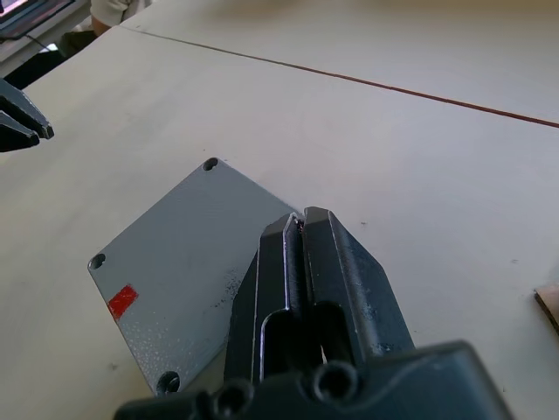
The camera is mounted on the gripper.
I'd like to know the distance between pixel (213, 353) and pixel (455, 322). Answer in centimeters.

9.2 centimeters.

I'd like to know the distance between pixel (514, 322) and pixel (334, 217). Answer in centimeters.

9.5 centimeters.

I'd like to know the distance between pixel (379, 287) and pixel (267, 206). Answer in centimeters.

6.4 centimeters.

Is it pixel (455, 322) or pixel (338, 206) that's farther from the camera?

Pixel (338, 206).

I need to know which is nearer the camera, pixel (379, 287) or pixel (267, 206).

Pixel (379, 287).

Quick one: depth of pixel (514, 322) in centimeters?

12.4 centimeters.

